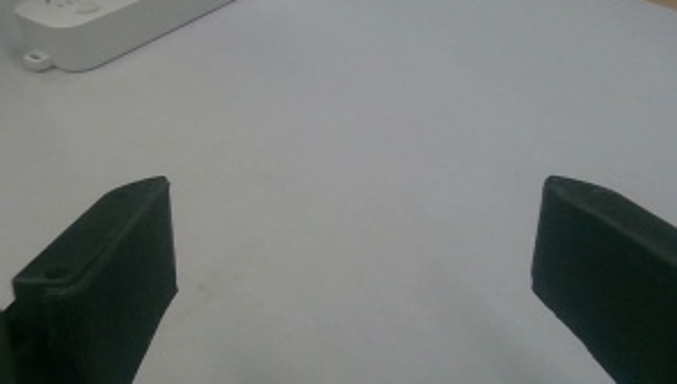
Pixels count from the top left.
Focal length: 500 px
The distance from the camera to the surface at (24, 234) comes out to 20.6 centimeters.
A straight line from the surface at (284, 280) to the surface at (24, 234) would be 11.7 centimeters long.
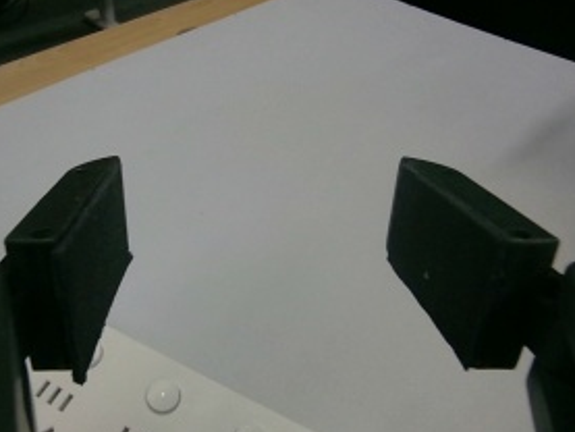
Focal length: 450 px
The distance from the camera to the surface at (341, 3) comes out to 59.9 centimeters.
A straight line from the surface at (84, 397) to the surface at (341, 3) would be 56.7 centimeters long.
